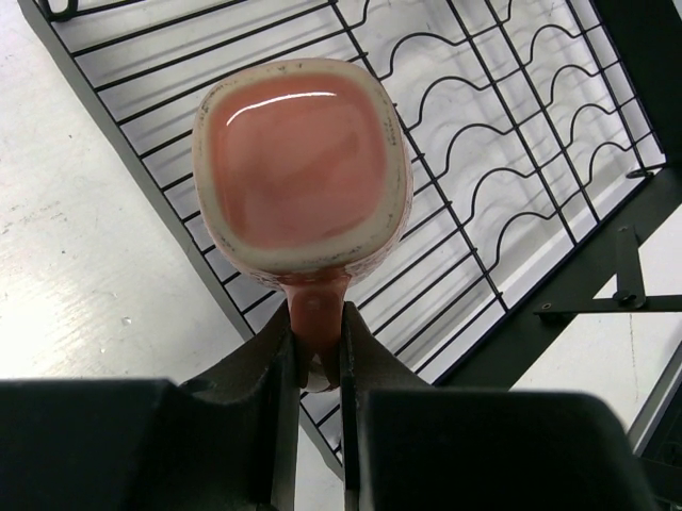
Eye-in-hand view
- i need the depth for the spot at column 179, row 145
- around 216mm
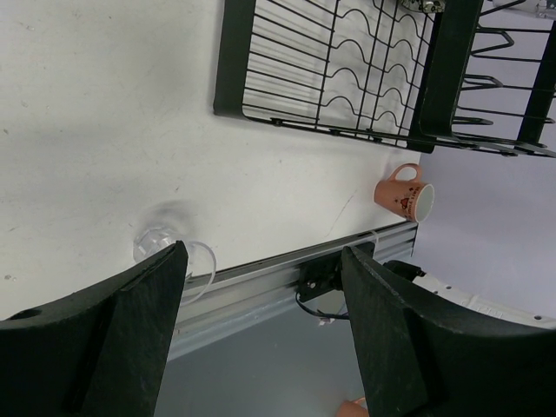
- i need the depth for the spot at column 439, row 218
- around 755mm
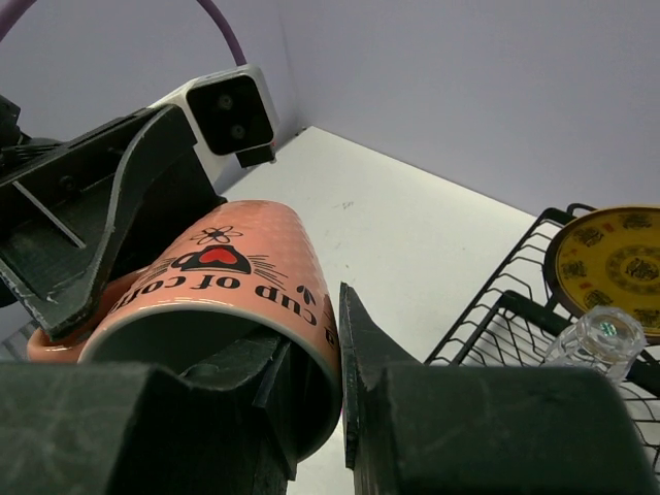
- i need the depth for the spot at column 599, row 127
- around 592mm
